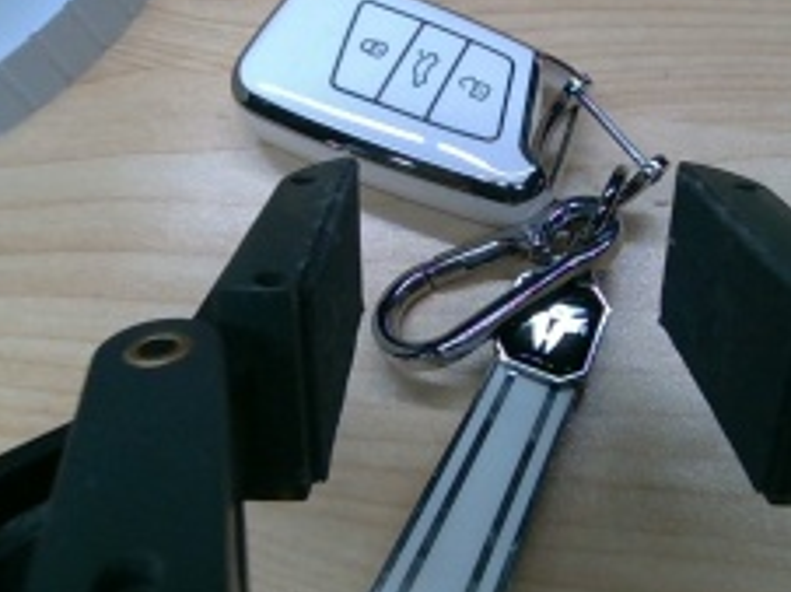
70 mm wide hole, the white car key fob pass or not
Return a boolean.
True
